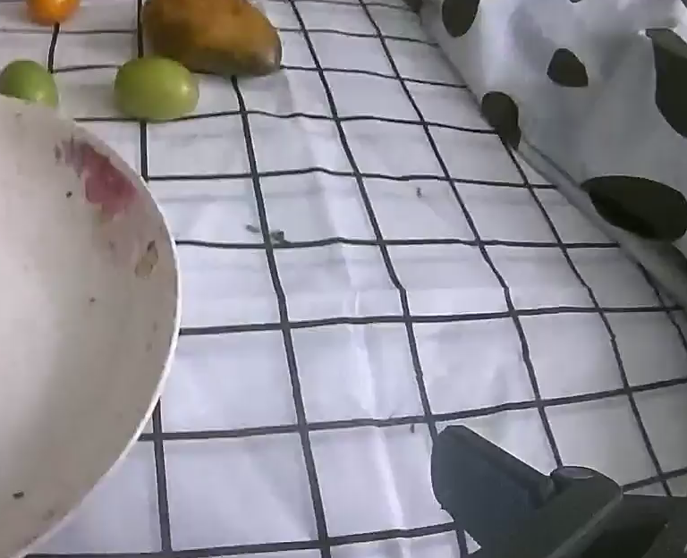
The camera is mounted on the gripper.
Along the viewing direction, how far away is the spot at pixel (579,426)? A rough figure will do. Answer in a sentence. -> The distance between the lens and the spot at pixel (579,426) is 24 centimetres.
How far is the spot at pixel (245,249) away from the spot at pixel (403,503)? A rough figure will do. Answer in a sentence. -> The distance from the spot at pixel (245,249) to the spot at pixel (403,503) is 11 centimetres.
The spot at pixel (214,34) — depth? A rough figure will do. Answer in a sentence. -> The spot at pixel (214,34) is at a depth of 30 centimetres.
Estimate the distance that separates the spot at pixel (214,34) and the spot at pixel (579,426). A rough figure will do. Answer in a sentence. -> The spot at pixel (214,34) and the spot at pixel (579,426) are 24 centimetres apart.
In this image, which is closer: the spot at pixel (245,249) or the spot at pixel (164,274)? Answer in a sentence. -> Of the spot at pixel (245,249) and the spot at pixel (164,274), the camera is closer to the spot at pixel (164,274).
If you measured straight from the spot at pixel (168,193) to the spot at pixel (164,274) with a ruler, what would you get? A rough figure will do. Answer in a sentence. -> The spot at pixel (168,193) and the spot at pixel (164,274) sit about 7 centimetres from each other.
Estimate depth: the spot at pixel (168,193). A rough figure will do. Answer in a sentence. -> The depth of the spot at pixel (168,193) is 27 centimetres.
